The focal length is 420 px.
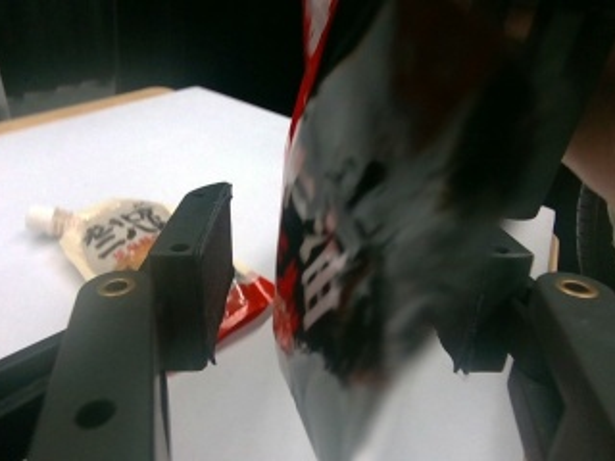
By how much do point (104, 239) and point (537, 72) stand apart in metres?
0.26

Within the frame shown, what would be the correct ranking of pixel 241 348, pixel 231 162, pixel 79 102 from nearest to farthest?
pixel 241 348
pixel 231 162
pixel 79 102

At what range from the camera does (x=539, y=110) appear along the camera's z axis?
6.25 inches

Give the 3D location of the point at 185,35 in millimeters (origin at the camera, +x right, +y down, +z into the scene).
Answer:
(-402, -642, 1353)

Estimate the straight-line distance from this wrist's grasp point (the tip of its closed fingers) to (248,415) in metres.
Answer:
0.14

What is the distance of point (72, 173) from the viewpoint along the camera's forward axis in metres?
0.37

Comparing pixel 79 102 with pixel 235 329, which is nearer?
pixel 235 329

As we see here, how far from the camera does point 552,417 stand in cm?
6.5

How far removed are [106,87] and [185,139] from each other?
87.65 inches

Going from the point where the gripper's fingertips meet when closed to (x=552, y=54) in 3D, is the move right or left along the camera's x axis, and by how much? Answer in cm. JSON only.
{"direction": "right", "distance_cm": 8.3}

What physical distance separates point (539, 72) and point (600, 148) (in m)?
0.06

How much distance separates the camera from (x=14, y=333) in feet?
0.74

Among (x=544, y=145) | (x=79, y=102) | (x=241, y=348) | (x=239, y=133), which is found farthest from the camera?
(x=79, y=102)

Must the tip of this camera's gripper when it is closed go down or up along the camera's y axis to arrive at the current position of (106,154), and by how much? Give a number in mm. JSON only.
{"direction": "up", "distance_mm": 72}

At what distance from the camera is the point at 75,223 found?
28.5 cm

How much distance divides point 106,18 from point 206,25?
1289mm

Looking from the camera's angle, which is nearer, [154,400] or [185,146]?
[154,400]

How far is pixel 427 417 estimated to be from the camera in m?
0.23

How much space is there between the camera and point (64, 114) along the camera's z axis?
0.50 m

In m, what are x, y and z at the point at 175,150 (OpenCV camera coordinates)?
(-0.141, -0.085, 0.440)

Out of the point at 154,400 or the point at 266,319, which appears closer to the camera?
the point at 154,400

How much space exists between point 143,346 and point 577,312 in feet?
0.22

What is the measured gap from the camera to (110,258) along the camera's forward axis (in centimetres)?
26.5

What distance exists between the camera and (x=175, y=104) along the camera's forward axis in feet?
1.81

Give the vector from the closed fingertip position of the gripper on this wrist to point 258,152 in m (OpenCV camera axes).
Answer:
(-0.056, -0.083, 0.361)

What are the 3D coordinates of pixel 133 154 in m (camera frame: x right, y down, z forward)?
(-0.178, -0.078, 0.419)

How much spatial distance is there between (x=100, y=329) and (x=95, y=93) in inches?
100.70
